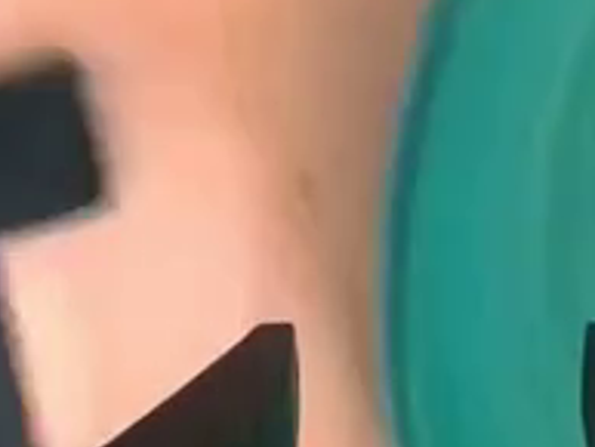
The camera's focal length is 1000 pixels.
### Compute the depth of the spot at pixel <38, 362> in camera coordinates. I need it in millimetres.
176 mm.

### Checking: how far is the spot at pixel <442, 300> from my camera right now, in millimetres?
Looks like 164 mm.

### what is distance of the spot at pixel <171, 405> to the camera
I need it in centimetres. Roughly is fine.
Maybe 8 cm.

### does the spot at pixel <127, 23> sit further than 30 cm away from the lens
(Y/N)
N

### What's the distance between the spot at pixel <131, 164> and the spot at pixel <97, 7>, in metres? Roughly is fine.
About 0.03 m, straight-line.

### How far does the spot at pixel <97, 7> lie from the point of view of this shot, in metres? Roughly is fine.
0.16 m from the camera.

